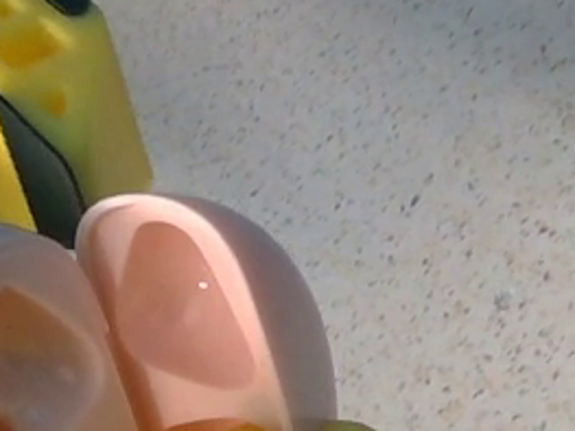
viewer distance to the open pink charging case near 62,375 - 8.6 cm.
distance camera to the spot at 296,344 - 8.4 cm.
the spot at 294,200 camera distance - 42.2 cm.
the spot at 569,14 distance from the spot at 296,344 - 32.4 cm.
3D distance between the open pink charging case near 62,375 and the spot at 36,165 - 4.7 cm.
camera range to the spot at 462,252 - 35.7 cm.
the spot at 294,200 distance from the spot at 14,217 - 28.8 cm.
the spot at 569,14 distance from lens - 36.7 cm.
